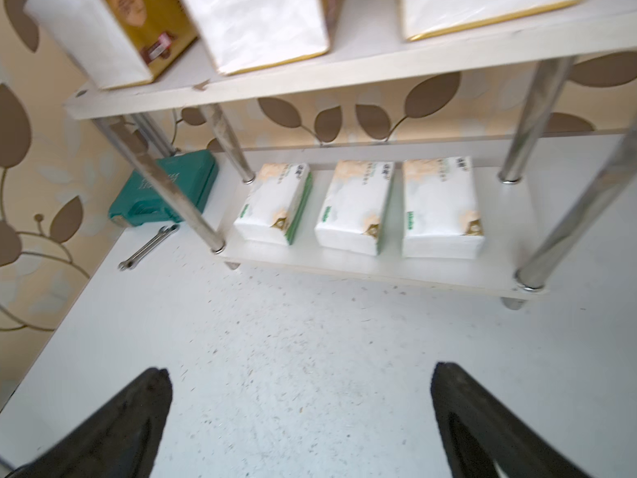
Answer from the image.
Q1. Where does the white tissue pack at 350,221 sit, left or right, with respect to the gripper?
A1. right

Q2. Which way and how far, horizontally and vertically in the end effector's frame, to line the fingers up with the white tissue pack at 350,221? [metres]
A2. 0.075 m to the right, then 0.075 m down

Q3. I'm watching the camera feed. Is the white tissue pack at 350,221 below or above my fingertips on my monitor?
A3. above

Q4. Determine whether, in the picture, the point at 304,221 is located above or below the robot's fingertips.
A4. above

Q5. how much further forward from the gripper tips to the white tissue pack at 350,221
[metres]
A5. roughly 0.283 m

